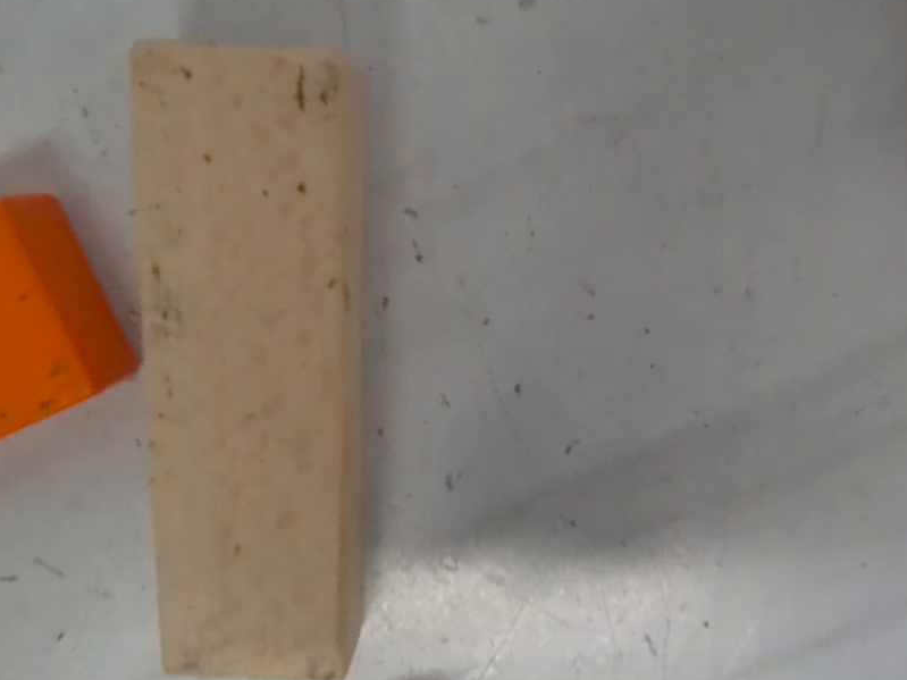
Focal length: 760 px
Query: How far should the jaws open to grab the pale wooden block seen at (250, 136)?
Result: 3.1 centimeters.
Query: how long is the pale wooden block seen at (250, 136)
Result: 8.7 centimeters.
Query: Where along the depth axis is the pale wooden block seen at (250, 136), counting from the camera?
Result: 10.4 centimeters.
